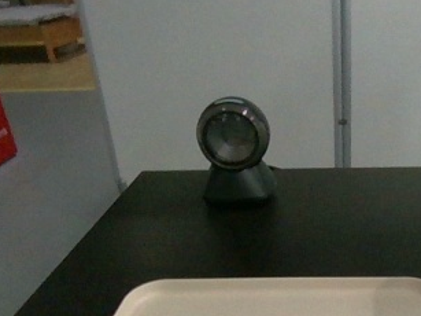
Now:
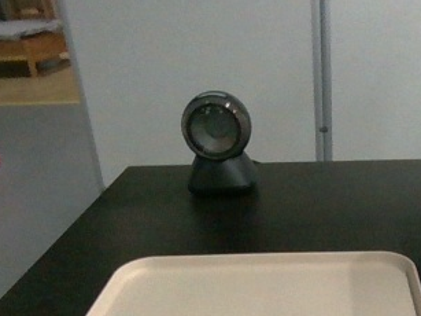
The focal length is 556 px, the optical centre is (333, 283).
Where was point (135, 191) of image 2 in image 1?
[148, 200]
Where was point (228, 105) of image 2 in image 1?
[245, 112]
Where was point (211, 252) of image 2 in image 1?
[227, 272]
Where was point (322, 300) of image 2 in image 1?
out of view
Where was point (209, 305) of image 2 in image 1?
out of view
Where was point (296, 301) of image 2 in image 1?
out of view
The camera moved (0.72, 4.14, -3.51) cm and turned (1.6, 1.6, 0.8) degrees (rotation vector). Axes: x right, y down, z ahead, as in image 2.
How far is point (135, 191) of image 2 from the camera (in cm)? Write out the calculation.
Same point in image 1: (148, 200)
Lens distortion: small
Corrected for the turn = (148, 200) rotated by (-1.6, -1.6, -0.8) degrees = (130, 218)
Parallax in y = 218 − 191 = 27 px
Pixels from centre = 218 − 283 = -65 px
Depth = (focal length × move down − pixels from centre × move ahead) / parallax = (556 × 4.14 − (-65) × (-3.51)) / 27 = (2301.84 − 228.15) / 27 = 2073.69 / 27 = 76.8 cm
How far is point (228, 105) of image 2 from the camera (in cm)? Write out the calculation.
Same point in image 1: (245, 112)
Lens distortion: small
Corrected for the turn = (245, 112) rotated by (-1.6, -1.6, -0.8) degrees = (228, 129)
Parallax in y = 129 − 105 = 24 px
Pixels from centre = 129 − 283 = -154 px
Depth = (focal length × move down − pixels from centre × move ahead) / parallax = (556 × 4.14 − (-154) × (-3.51)) / 24 = (2301.84 − 540.54) / 24 = 1761.3 / 24 = 73.4 cm
